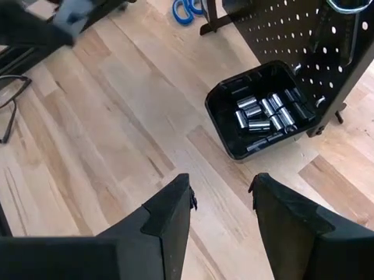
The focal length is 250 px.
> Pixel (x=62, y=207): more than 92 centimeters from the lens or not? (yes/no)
no
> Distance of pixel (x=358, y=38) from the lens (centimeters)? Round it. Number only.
19
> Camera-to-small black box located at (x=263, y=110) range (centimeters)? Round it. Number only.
33
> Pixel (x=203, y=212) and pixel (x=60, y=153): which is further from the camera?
pixel (x=60, y=153)
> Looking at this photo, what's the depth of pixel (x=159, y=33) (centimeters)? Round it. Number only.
52
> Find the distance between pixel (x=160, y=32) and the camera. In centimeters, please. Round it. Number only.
52
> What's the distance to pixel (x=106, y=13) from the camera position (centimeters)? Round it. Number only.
58
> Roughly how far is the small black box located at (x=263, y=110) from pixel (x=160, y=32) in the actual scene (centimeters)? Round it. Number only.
31
